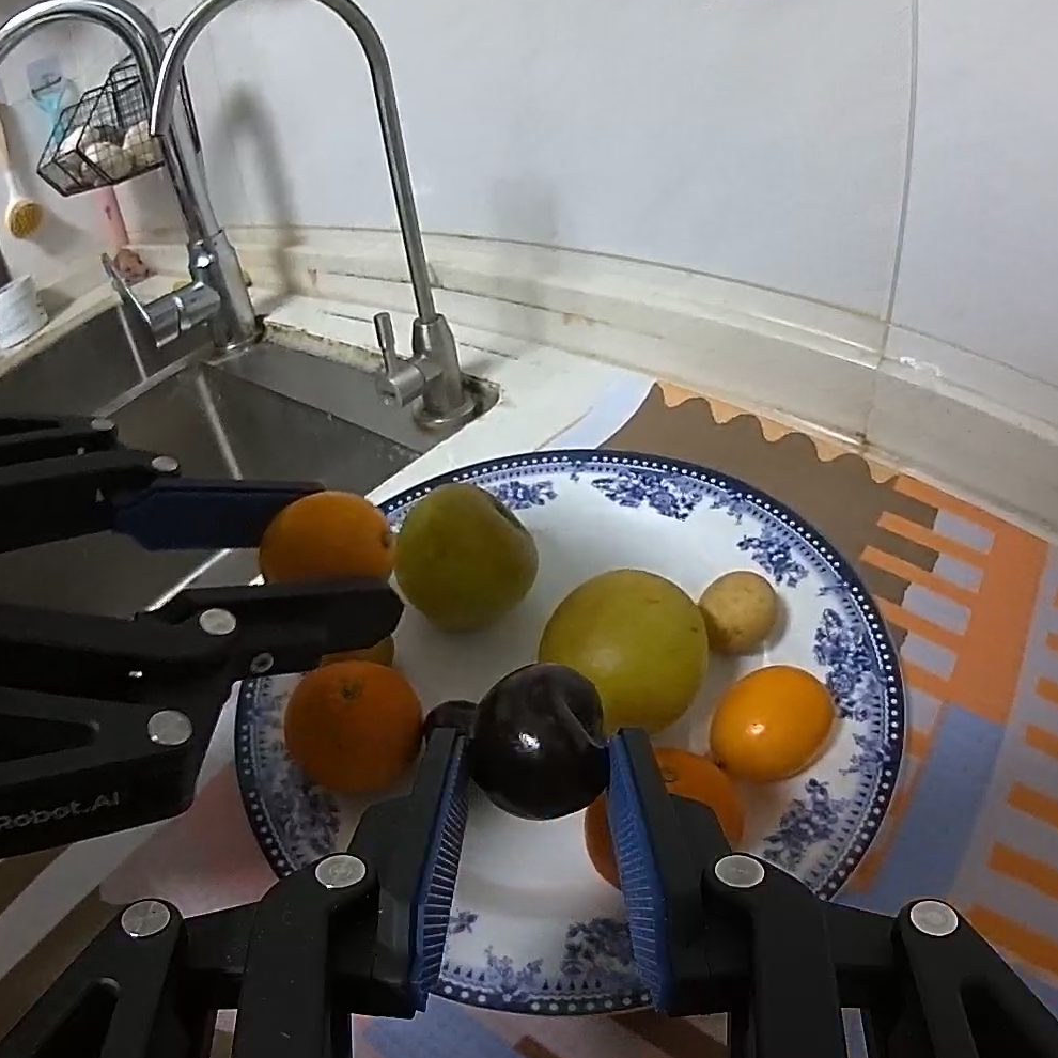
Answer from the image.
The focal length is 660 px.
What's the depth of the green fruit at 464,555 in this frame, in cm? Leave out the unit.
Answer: 20.8
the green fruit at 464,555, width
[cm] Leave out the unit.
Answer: 4.7
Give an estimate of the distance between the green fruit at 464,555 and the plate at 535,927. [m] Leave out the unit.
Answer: 0.114
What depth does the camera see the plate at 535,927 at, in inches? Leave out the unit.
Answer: 6.0
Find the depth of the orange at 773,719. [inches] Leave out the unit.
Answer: 6.6
